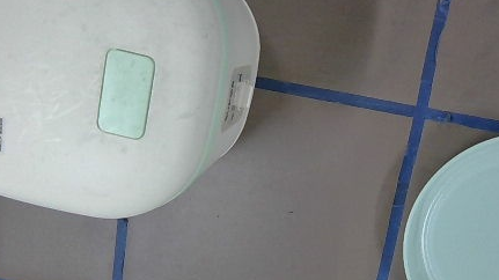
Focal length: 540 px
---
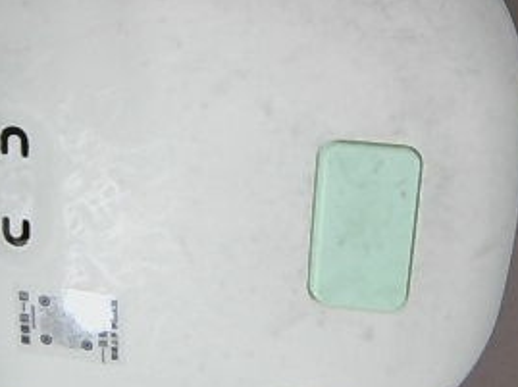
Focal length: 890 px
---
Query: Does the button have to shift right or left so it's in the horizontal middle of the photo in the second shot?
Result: Left.
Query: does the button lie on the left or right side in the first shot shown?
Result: Left.
